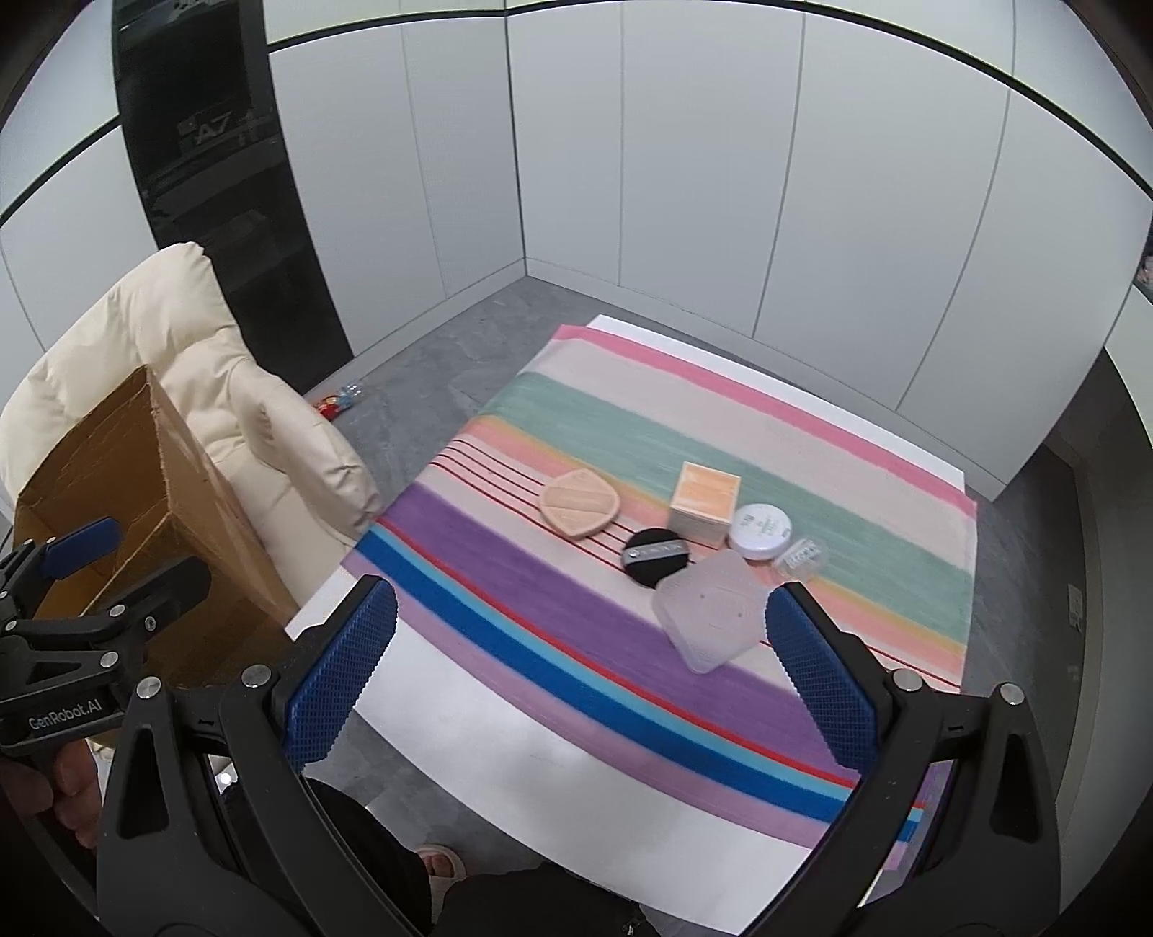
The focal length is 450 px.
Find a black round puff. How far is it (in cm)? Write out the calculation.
Position in the image: (656, 556)
Opposite edges: (625, 573), (680, 536)
Span in pixels = √((680 - 625)² + (573 - 536)²) = 66 px
Actual span ≈ 5.6 cm
Distance from the camera = focal length × actual span / span in pixels = 450 × 5.6 / 66 = 38.2 cm
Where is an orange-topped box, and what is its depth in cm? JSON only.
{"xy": [704, 499], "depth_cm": 34.7}
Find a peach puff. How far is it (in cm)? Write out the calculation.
Position in the image: (581, 502)
Opposite edges: (544, 521), (613, 487)
Span in pixels = √((613 - 544)² + (521 - 487)²) = 77 px
Actual span ≈ 6.8 cm
Distance from the camera = focal length × actual span / span in pixels = 450 × 6.8 / 77 = 39.7 cm
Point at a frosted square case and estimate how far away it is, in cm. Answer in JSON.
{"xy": [710, 617], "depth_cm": 30.4}
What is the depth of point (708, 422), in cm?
46.4
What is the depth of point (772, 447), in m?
0.44
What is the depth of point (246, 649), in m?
0.28
